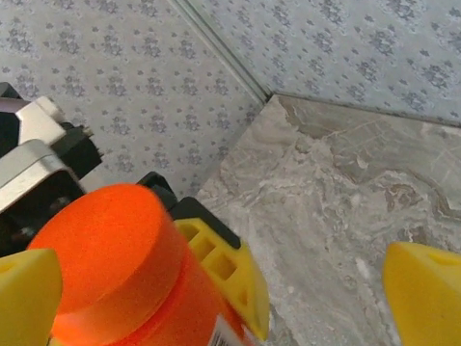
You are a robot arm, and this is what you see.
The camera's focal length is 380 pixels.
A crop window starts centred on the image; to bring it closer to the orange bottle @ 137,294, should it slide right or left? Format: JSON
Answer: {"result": "left"}
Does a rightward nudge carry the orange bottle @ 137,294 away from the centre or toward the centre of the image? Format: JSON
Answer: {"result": "toward the centre"}
